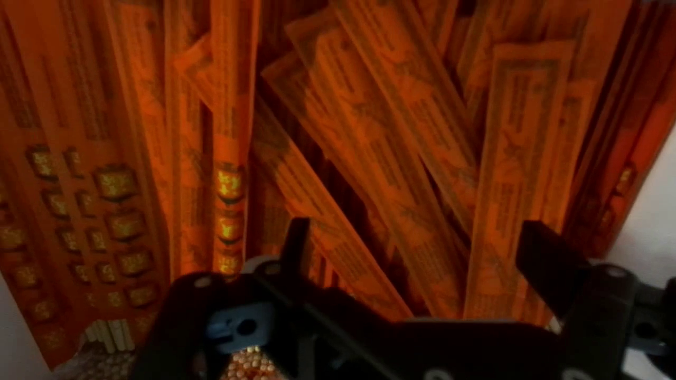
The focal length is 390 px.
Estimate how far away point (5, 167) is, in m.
0.20
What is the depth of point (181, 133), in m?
0.18
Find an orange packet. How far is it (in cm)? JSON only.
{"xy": [395, 48], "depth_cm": 14.7}
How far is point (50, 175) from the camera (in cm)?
20.3
